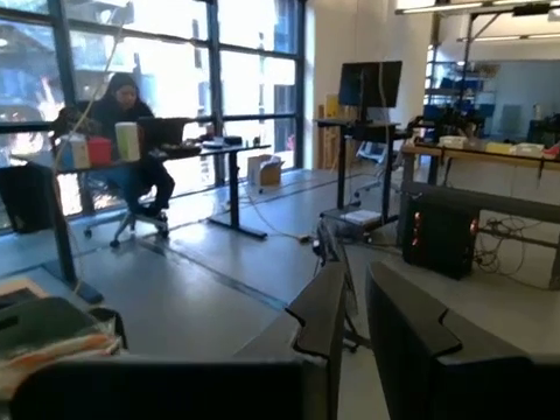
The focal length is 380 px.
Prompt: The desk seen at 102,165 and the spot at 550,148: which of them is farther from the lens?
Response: the spot at 550,148

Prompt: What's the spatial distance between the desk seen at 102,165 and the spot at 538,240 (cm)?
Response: 286.0 centimeters

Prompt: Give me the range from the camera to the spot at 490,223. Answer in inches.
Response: 105.0 inches

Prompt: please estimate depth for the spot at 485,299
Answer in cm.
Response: 224.3 centimeters

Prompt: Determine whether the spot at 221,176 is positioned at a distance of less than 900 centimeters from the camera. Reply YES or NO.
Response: YES

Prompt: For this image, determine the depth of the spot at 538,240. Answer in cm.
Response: 248.9 centimeters

